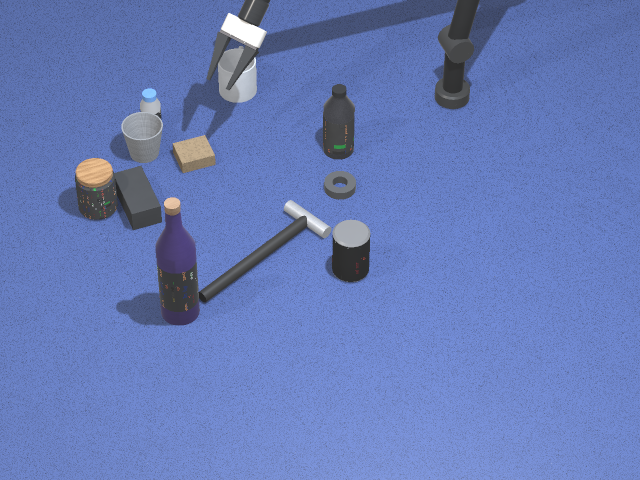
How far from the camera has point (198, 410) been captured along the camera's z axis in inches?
137.12

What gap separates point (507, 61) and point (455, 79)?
0.681 ft

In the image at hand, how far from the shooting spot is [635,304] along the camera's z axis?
366.8cm

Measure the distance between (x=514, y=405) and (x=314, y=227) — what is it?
580 millimetres

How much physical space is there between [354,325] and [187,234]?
38.5cm

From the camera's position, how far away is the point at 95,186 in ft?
12.300

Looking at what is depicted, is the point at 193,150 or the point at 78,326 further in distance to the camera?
the point at 193,150

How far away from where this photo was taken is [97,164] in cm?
377.8

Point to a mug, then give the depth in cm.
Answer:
[244, 83], 403.1 cm

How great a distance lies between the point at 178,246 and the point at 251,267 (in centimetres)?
27.2

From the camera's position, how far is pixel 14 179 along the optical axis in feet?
12.800

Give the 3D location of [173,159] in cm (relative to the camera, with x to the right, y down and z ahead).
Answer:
(-31.0, -17.0, 394.4)

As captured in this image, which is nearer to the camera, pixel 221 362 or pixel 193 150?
pixel 221 362

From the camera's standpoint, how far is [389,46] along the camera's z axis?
4.197m

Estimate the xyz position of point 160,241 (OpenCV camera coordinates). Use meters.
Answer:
(-0.299, 0.003, 3.493)

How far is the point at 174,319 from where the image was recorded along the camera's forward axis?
361.4cm

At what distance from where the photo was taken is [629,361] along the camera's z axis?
11.707 ft

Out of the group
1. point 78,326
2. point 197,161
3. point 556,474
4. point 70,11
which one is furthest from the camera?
point 70,11
